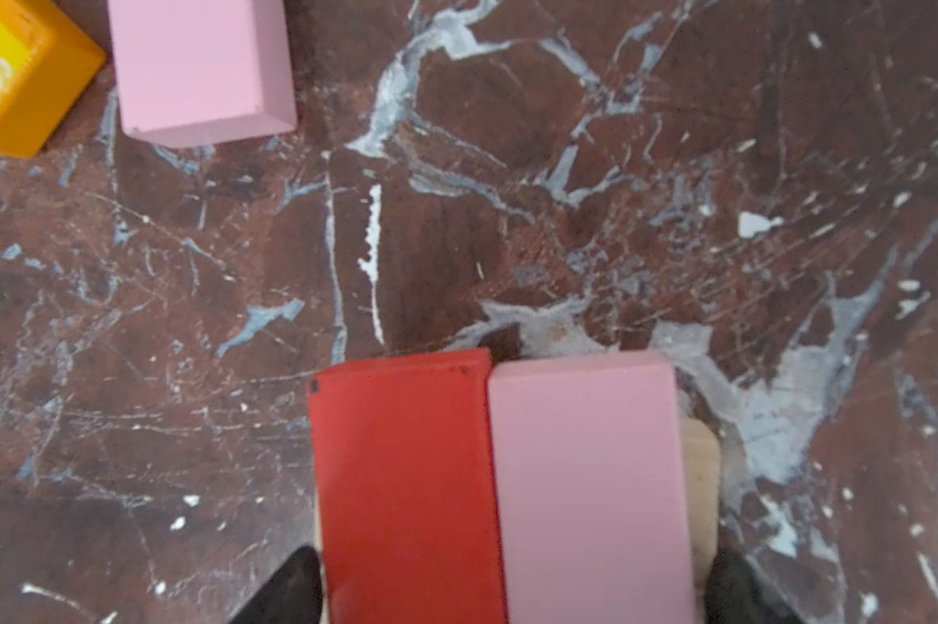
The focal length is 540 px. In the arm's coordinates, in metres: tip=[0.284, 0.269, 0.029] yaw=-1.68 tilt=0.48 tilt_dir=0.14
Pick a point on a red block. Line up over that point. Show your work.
Red block: pixel (409, 529)
Where the gripper would land: (503, 573)
Gap right in the picture ≈ -0.014 m
Gap up in the picture ≈ 0.011 m
Picture right, in the arm's axes = (cos(yaw), sin(yaw)) = (cos(-1.68), sin(-1.68)) = (-0.109, -0.994)
Picture up, in the arm's axes = (-sin(yaw), cos(yaw)) = (0.994, -0.109)
Move = gap right * picture right + gap up * picture up = -0.014 * (-0.109, -0.994) + 0.011 * (0.994, -0.109) = (0.012, 0.013) m
Target = tip + move = (0.284, 0.269) + (0.012, 0.013) = (0.296, 0.282) m
Distance to move = sqrt(0.012^2 + 0.013^2) = 0.018 m
Lined up before moving (within 0.02 m)? 0.018 < 0.02, so yes
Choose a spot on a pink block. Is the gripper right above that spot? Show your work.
Pink block: pixel (590, 529)
Where the gripper would land: (503, 573)
Gap right in the picture ≈ 0.015 m
Gap up in the picture ≈ 0.012 m
Picture right, in the arm's axes = (cos(yaw), sin(yaw)) = (cos(-1.68), sin(-1.68)) = (-0.109, -0.994)
Picture up, in the arm's axes = (-sin(yaw), cos(yaw)) = (0.994, -0.109)
Move = gap right * picture right + gap up * picture up = 0.015 * (-0.109, -0.994) + 0.012 * (0.994, -0.109) = (0.010, -0.016) m
Target = tip + move = (0.284, 0.269) + (0.010, -0.016) = (0.294, 0.253) m
Distance to move = sqrt(0.010^2 + (-0.016)^2) = 0.019 m
Lined up (within 0.02 m)? 0.019 < 0.02, so yes
